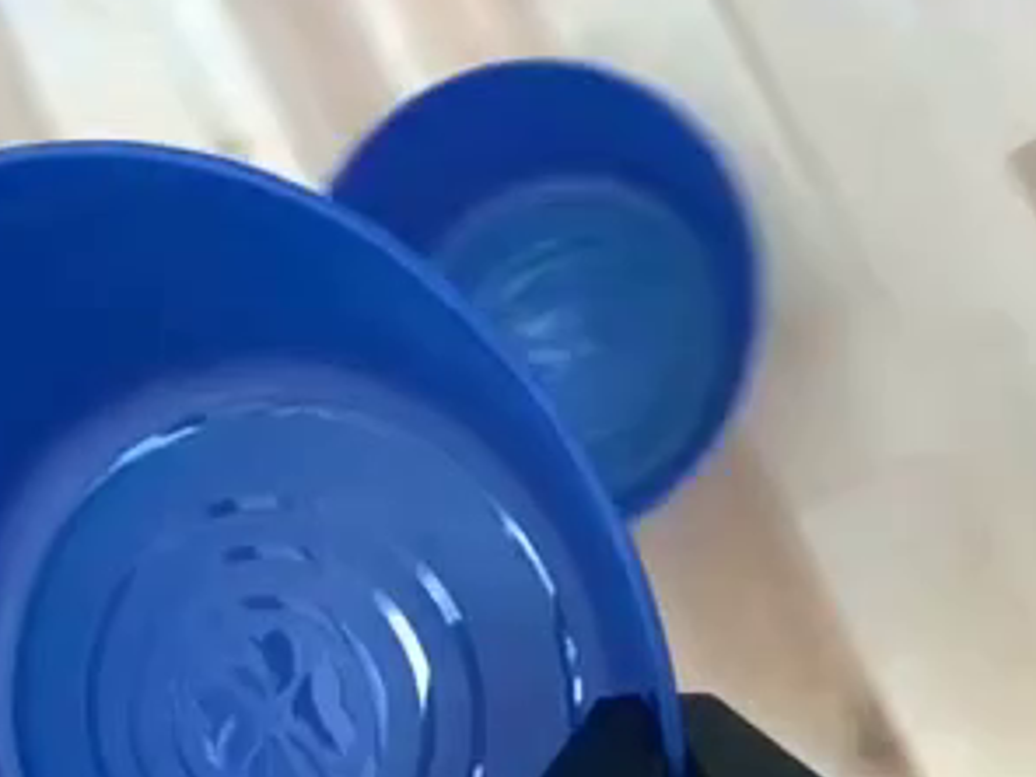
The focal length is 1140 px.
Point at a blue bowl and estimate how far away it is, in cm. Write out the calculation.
Position in the image: (537, 173)
Edge pixels: (443, 86), (737, 401)
Span in the image = sqrt((737 - 443)^2 + (401 - 86)^2) = 431 px
Real span ≈ 10.9 cm
Distance = focal length * real span / span in the image = 1140 * 10.9 / 431 = 28.8 cm
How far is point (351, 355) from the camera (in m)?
0.142
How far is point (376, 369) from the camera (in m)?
0.143
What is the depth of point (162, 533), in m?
0.153
